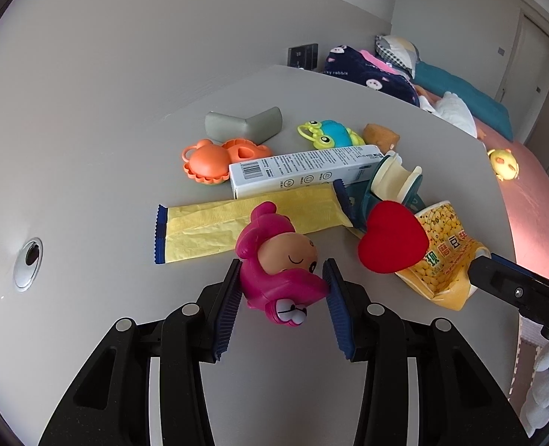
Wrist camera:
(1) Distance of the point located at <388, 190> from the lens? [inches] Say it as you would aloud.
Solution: Six inches
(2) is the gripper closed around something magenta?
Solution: Yes, its fingers are around a magenta object.
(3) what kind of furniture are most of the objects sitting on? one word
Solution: Table
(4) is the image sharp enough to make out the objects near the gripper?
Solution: Yes, the objects near the gripper are clear and evenly lit.
